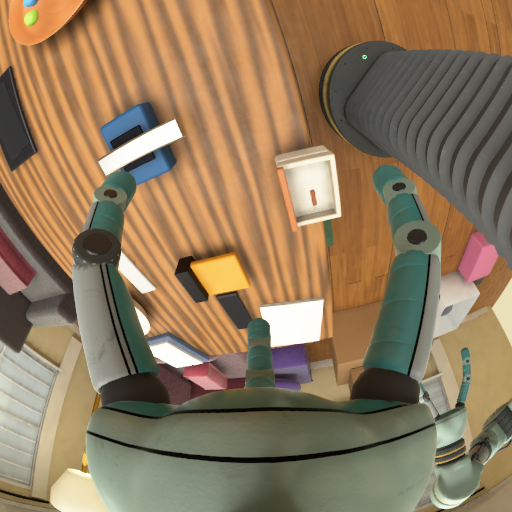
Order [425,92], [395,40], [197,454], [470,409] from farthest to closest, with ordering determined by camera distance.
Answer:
[470,409], [395,40], [425,92], [197,454]

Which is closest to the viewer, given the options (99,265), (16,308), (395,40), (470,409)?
(99,265)

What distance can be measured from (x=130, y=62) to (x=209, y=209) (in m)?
0.35

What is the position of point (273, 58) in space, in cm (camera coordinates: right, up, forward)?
(2.9, 33.0, 29.1)

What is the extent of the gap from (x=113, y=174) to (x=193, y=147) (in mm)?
345

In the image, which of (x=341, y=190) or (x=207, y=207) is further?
(x=341, y=190)

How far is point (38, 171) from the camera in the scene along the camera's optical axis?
385 mm

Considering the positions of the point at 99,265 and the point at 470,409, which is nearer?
the point at 99,265

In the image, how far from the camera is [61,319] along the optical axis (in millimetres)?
1176

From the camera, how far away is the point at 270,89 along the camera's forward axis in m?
0.33

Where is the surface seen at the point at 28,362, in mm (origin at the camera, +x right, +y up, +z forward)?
(-2583, -1209, 1538)

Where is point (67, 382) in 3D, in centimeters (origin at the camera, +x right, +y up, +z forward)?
(-236.3, -158.6, 193.9)

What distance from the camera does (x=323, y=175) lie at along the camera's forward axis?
395 mm

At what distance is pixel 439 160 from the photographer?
0.33m

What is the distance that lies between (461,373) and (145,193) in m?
3.80

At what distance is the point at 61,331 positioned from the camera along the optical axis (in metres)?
2.19

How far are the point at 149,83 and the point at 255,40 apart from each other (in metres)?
0.20

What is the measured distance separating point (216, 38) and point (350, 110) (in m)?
0.65

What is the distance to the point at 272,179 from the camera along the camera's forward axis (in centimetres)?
44.9

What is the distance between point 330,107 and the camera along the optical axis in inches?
30.49

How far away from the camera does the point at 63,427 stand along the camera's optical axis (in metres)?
1.61

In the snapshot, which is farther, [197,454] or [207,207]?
[207,207]

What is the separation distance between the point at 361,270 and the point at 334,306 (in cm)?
48.8
